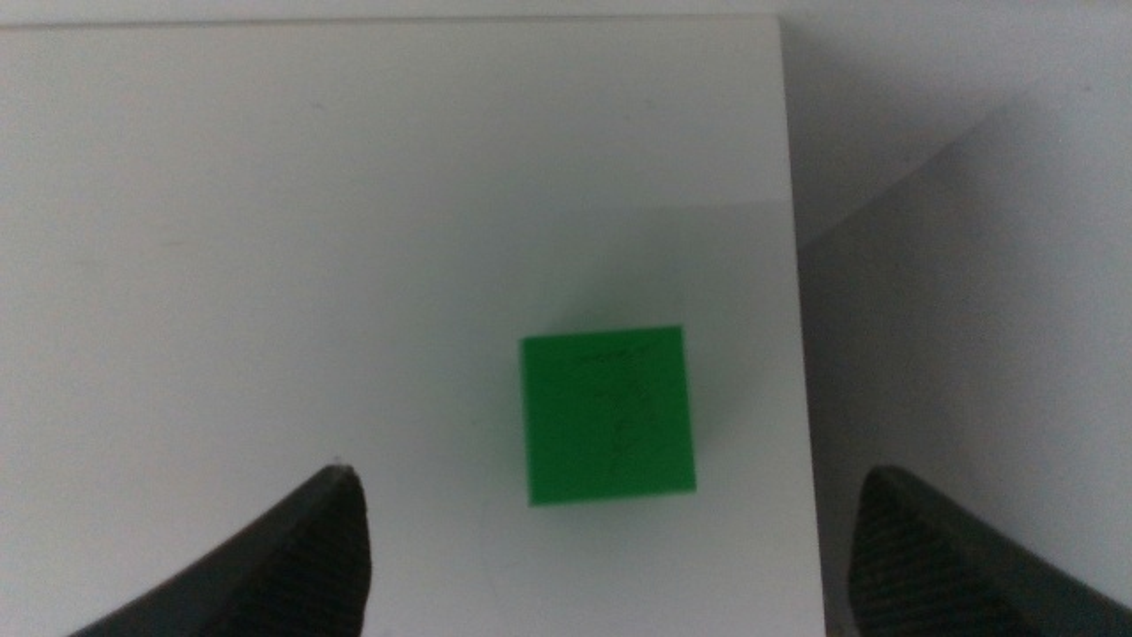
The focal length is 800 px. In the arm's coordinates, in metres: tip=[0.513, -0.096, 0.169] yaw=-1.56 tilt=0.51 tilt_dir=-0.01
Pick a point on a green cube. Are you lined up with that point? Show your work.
Green cube: pixel (605, 416)
Where the gripper would land: (584, 487)
Error right in the image ≈ 0.005 m
Error up in the image ≈ 0.021 m
Image right, in the arm's axes = (cos(yaw), sin(yaw)) = (cos(-1.56), sin(-1.56)) = (0.011, -1.000)
Image up, in the arm's axes = (-sin(yaw), cos(yaw)) = (1.000, 0.011)
Move = error right * image right + error up * image up = 0.005 * (0.011, -1.000) + 0.021 * (1.000, 0.011) = (0.021, -0.005) m
Goal = tip + move = (0.513, -0.096) + (0.021, -0.005) = (0.534, -0.101) m
Length of the move = sqrt(0.021^2 + (-0.005)^2) = 0.022 m
Lined up (within 0.02 m)? 0.022 >= 0.02, so no
